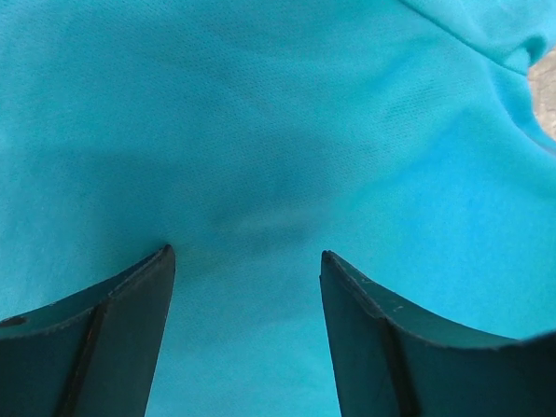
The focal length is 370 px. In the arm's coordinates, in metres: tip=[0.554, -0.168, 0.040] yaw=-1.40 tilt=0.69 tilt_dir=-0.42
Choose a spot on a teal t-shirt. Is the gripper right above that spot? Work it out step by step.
Teal t-shirt: at (253, 128)
Where the gripper would land: (234, 245)
Error right in the image ≈ 0.008 m
Error up in the image ≈ 0.050 m
Image right, in the arm's axes = (cos(yaw), sin(yaw)) = (cos(-1.40), sin(-1.40)) = (0.170, -0.985)
Image up, in the arm's axes = (-sin(yaw), cos(yaw)) = (0.985, 0.170)
Move = error right × image right + error up × image up = 0.008 × (0.170, -0.985) + 0.050 × (0.985, 0.170) = (0.051, 0.001) m
Goal = tip + move = (0.554, -0.168) + (0.051, 0.001) = (0.605, -0.167) m
Distance to move = √(0.051² + 0.001²) = 0.051 m
Lined up (within 0.02 m)? 0.051 ≥ 0.02, so no
